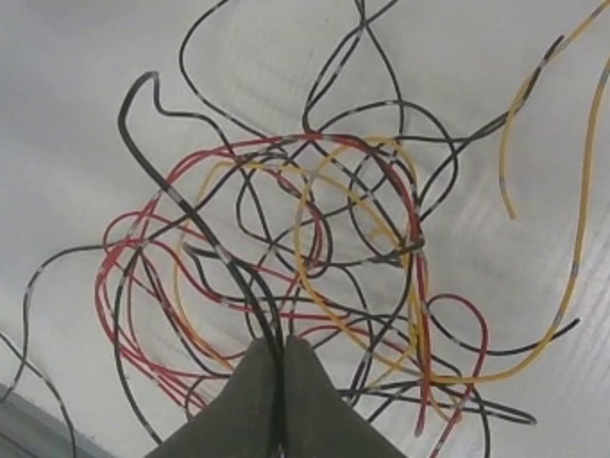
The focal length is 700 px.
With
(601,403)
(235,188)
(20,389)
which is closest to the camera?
(601,403)

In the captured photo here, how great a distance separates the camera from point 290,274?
0.292m

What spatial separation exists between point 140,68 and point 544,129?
0.172 meters

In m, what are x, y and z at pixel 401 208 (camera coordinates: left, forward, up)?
(-0.039, 0.280, 0.008)

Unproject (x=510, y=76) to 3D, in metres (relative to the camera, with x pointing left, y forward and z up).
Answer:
(-0.078, 0.269, 0.058)

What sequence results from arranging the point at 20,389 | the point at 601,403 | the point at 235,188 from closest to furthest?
the point at 601,403 → the point at 235,188 → the point at 20,389

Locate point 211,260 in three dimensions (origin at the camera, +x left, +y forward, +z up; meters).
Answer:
(0.040, 0.302, -0.013)

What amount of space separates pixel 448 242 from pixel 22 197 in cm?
19.9

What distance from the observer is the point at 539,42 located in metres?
0.266

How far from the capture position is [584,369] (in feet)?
0.857

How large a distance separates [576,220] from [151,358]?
0.615 feet

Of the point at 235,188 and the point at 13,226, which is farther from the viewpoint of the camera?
the point at 13,226

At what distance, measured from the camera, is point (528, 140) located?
26.7 centimetres

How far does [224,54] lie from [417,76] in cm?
8.3

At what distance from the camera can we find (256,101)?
297 millimetres

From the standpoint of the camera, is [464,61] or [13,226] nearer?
[464,61]

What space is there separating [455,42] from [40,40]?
18.8cm

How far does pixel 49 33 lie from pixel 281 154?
12.8cm

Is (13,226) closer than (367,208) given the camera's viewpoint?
No

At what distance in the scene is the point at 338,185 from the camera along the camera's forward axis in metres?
0.287

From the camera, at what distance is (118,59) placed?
314 millimetres

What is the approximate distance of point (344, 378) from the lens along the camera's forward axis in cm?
28.6

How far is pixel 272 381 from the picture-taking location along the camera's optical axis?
0.376 feet
